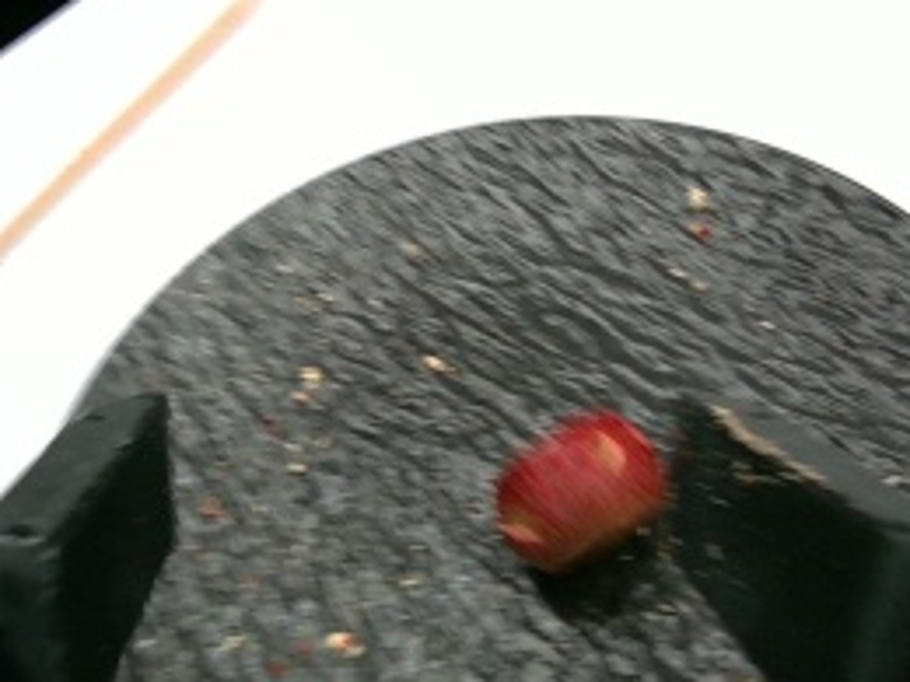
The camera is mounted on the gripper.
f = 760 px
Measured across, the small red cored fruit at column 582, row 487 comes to 23mm.
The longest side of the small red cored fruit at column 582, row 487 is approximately 33mm.
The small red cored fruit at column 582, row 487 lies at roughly 137mm from the camera.
